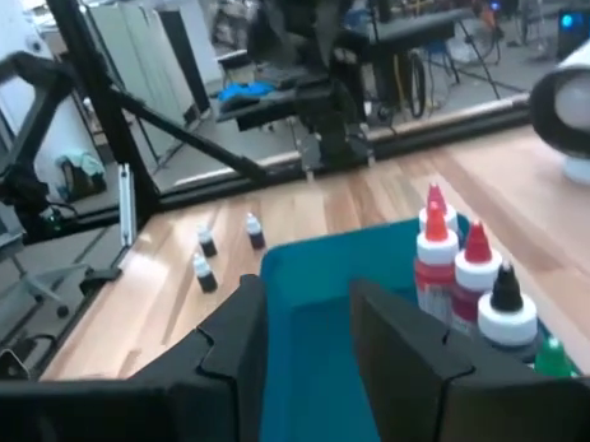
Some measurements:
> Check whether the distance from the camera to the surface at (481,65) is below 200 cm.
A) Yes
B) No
B) No
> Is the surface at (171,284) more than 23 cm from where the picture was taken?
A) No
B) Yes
B) Yes
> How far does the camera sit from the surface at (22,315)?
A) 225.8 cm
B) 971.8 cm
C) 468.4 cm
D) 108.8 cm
A) 225.8 cm
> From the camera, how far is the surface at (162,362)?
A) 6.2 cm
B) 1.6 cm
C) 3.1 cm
A) 6.2 cm
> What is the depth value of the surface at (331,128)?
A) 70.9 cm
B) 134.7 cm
A) 70.9 cm
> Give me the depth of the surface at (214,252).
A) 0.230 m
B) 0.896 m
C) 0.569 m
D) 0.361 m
C) 0.569 m
